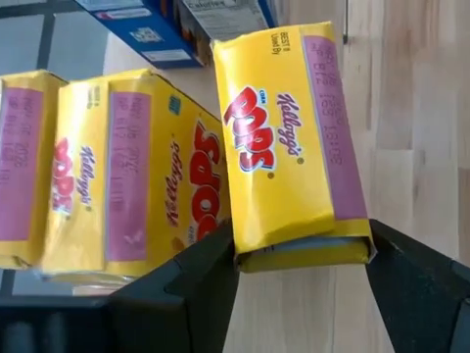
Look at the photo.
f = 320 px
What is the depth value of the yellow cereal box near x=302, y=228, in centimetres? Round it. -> I'd say 8 cm.
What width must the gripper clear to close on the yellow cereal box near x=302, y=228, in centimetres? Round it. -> I'd say 4 cm.
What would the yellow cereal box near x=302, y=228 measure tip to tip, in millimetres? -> Roughly 71 mm at its longest.
